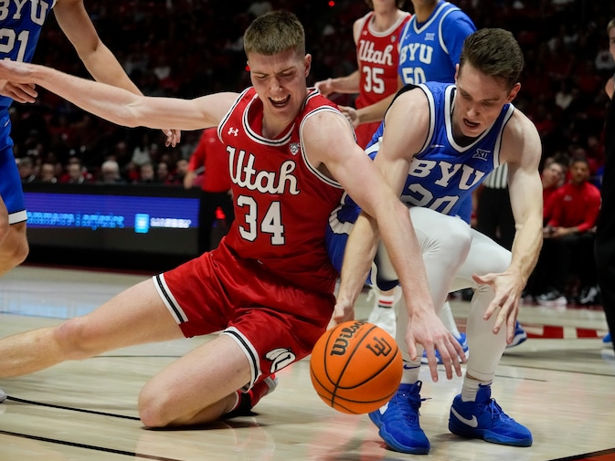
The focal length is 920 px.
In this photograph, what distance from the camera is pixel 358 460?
3228 mm

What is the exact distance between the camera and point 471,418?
367cm

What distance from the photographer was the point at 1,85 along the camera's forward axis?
3.98 metres

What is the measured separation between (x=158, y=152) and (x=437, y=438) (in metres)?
12.4

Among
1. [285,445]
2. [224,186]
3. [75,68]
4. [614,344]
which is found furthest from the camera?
[75,68]

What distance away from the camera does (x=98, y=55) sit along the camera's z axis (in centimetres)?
483

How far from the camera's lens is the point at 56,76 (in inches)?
153

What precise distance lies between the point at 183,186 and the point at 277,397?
740cm

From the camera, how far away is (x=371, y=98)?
720 cm

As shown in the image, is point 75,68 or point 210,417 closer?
point 210,417

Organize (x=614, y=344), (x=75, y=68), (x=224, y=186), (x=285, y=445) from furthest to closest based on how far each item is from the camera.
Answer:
1. (x=75, y=68)
2. (x=224, y=186)
3. (x=285, y=445)
4. (x=614, y=344)

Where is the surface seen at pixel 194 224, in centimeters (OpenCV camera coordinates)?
(-143, -8, 1161)

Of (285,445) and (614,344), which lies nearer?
(614,344)

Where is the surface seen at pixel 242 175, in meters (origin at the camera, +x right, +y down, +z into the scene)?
(-0.27, -0.23, 3.81)

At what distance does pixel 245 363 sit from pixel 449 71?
3.29m

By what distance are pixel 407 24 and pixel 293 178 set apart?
3259mm

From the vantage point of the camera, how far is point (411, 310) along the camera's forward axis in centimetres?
310

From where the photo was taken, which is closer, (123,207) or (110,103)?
(110,103)

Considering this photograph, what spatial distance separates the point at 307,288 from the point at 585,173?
24.8 feet

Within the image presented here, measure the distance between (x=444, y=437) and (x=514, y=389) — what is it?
4.52 ft

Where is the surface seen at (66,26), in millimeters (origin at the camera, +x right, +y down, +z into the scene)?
(-1284, -1085, 4915)

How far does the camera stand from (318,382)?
3.17m

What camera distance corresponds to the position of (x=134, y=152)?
627 inches
